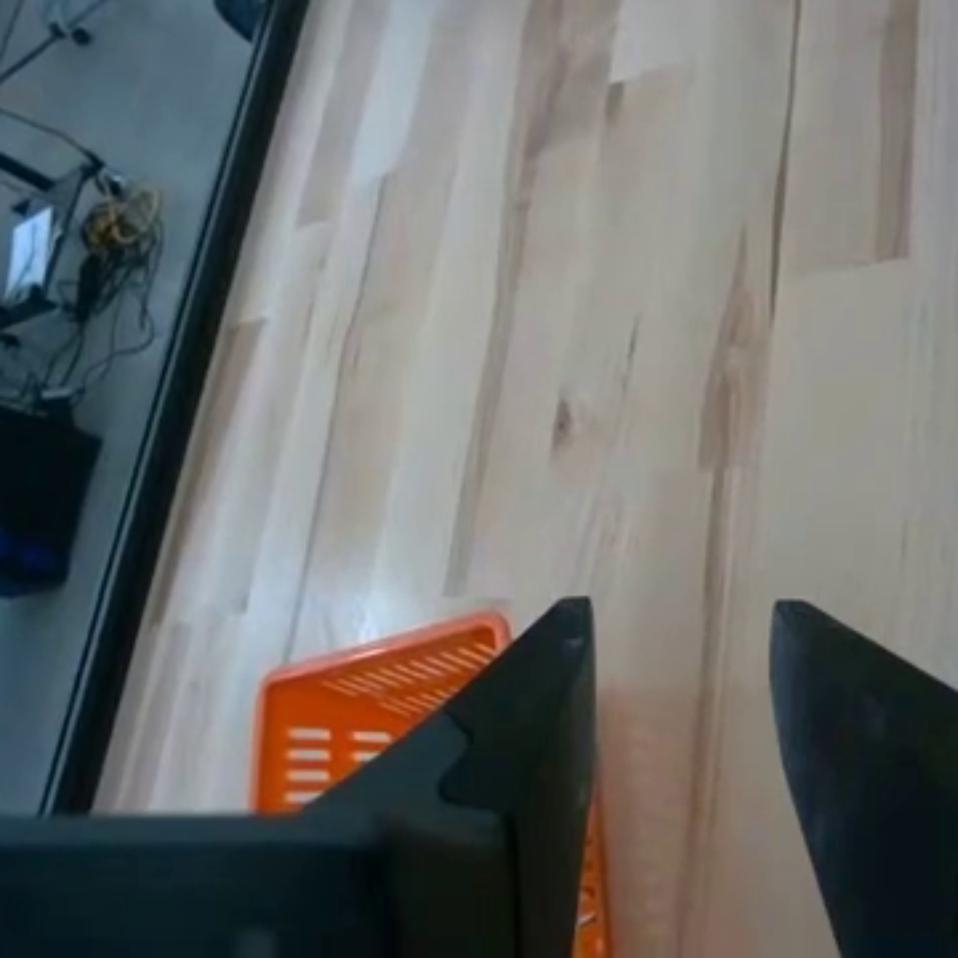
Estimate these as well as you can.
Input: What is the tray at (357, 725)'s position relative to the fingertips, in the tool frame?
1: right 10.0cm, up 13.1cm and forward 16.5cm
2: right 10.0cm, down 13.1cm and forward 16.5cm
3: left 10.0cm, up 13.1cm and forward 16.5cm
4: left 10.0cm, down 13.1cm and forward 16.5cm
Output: 4
